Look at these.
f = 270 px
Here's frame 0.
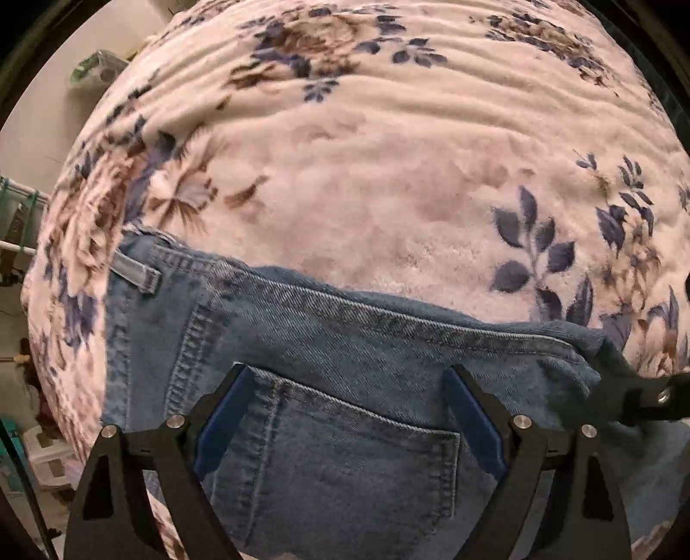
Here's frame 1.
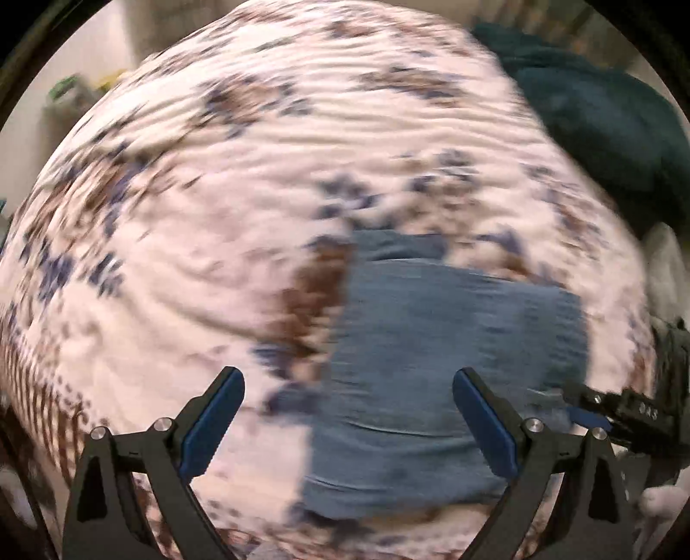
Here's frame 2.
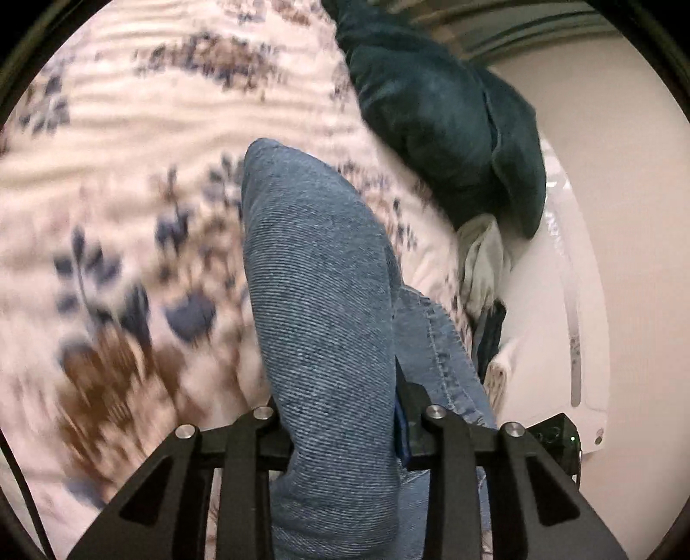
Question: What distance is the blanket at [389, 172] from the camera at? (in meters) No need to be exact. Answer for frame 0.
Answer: 0.18 m

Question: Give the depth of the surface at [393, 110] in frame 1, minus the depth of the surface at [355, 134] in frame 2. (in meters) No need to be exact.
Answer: -0.10 m

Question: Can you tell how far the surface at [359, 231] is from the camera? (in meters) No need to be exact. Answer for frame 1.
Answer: 0.25 m

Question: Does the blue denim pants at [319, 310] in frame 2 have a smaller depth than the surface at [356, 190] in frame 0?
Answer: Yep

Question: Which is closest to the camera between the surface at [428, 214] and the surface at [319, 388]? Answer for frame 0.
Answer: The surface at [319, 388]

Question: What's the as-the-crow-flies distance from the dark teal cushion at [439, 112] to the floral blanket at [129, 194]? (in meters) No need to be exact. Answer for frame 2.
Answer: 0.56 m

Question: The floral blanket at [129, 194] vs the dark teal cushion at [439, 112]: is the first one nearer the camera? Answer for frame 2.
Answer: Yep

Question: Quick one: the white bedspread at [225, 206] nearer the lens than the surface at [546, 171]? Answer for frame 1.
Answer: Yep

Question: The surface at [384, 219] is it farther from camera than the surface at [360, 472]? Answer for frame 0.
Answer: Yep

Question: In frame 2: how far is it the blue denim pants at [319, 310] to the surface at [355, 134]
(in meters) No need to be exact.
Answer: 0.45 m

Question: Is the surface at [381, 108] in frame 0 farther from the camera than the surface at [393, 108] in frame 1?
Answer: Nope

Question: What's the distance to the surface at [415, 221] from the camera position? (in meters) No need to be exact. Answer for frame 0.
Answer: 0.17 m

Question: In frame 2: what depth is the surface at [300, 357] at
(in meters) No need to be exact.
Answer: 0.08 m

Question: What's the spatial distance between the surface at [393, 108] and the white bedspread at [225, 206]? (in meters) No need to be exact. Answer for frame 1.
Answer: 0.29 m

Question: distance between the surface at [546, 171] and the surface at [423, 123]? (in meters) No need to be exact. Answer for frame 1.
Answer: 0.24 m

